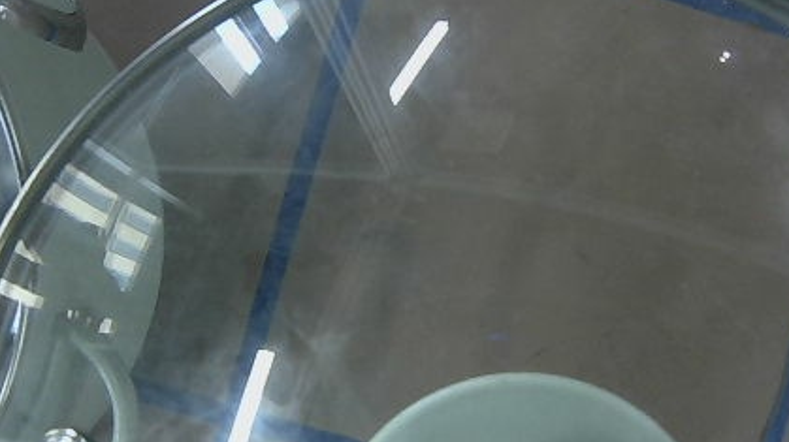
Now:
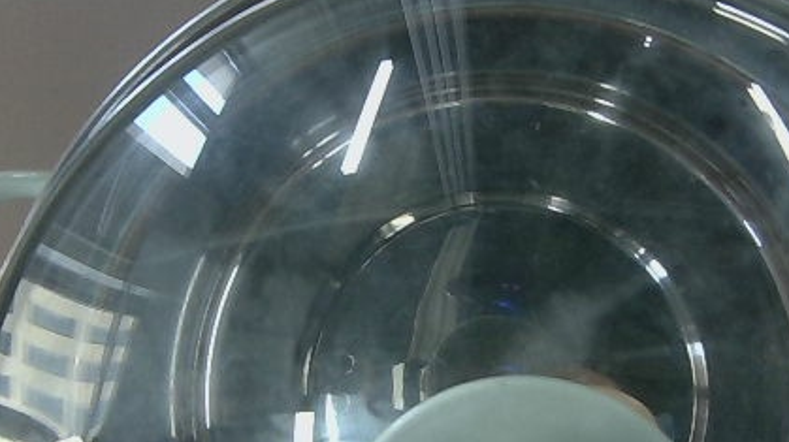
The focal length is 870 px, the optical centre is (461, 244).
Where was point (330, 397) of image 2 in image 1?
out of view
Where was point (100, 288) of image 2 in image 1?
out of view
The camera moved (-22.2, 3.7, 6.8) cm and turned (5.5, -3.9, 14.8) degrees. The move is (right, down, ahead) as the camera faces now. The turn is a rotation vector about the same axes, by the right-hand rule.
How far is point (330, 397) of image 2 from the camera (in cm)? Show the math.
In image 1: out of view, so can't triangulate
Depth: about 23.4 cm
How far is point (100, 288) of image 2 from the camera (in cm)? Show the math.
In image 1: out of view, so can't triangulate
Depth: about 20.1 cm
